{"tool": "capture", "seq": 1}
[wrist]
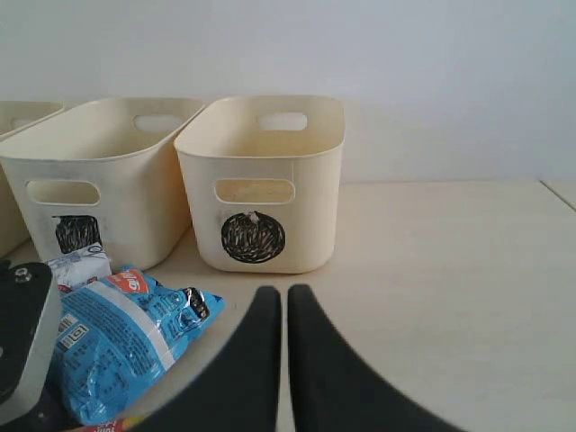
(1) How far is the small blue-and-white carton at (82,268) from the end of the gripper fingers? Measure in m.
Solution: 0.351
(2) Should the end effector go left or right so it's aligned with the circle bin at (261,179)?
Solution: left
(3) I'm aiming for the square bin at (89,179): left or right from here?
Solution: left
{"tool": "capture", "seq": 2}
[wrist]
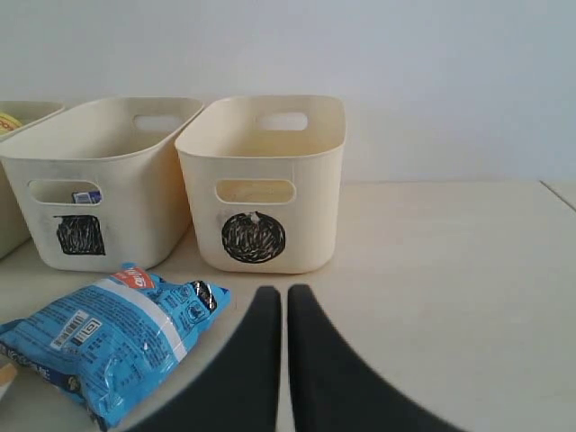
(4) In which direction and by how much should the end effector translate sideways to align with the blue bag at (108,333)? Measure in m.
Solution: 0.131 left
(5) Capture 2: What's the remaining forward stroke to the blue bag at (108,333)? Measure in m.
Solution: 0.179
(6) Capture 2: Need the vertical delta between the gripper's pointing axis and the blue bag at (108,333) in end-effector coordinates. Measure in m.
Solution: 0.141 down
